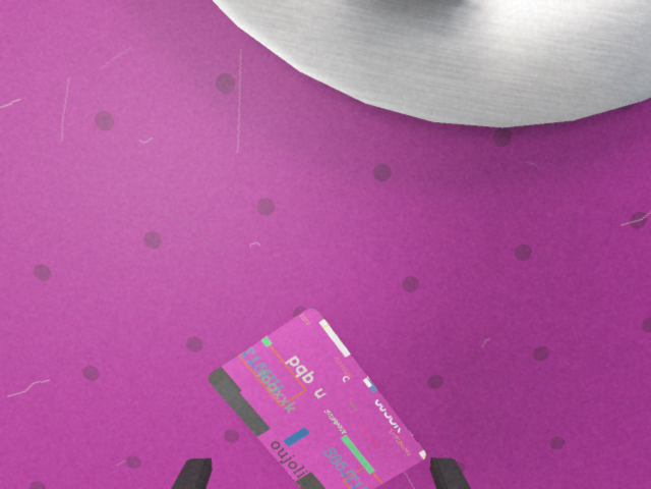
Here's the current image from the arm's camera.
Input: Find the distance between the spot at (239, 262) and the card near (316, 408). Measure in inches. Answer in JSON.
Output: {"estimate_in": 2.7}
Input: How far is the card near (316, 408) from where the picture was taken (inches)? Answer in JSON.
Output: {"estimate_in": 6.7}
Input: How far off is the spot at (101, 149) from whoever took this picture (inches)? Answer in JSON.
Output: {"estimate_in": 5.7}
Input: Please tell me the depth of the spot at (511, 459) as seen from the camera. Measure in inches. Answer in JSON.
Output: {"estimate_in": 7.1}
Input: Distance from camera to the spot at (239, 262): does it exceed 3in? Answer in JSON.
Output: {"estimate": true}
